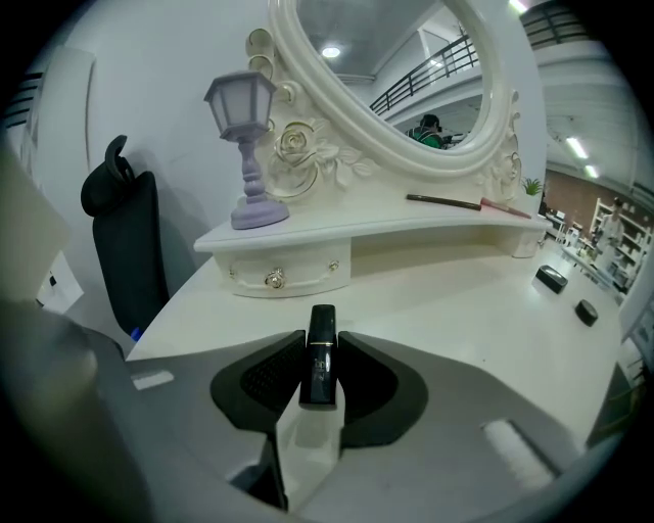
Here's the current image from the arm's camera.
As seen in the photo, which lies farther from the camera: the dark brush located at (446, 202) or the small drawer located at (280, 273)? the dark brush
The slim black lipstick tube located at (320, 360) — depth? Roughly is fine. ~9 centimeters
Is the lavender lantern lamp located at (245, 153) nearer to the point the photo was taken from than the spot at pixel (253, 124)? (Y/N) N
